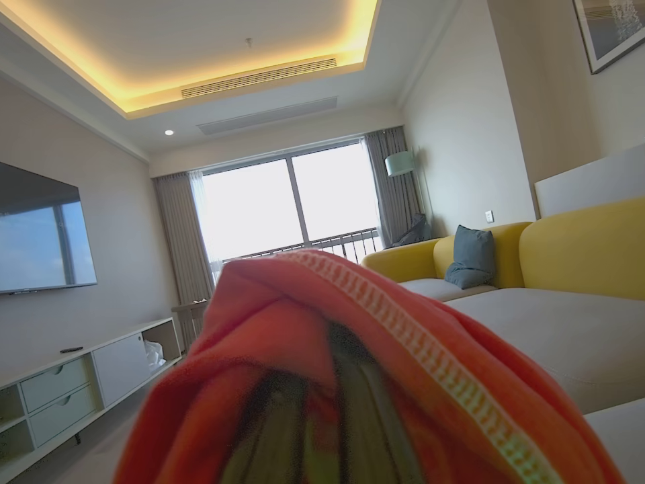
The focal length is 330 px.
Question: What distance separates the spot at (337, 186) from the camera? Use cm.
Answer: about 381.3 centimeters

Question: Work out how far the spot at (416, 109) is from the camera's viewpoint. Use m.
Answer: about 3.219 meters

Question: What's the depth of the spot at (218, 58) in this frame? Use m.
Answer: about 2.745 meters

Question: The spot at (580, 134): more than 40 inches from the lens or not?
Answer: yes

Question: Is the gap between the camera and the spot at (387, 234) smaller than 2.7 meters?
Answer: no

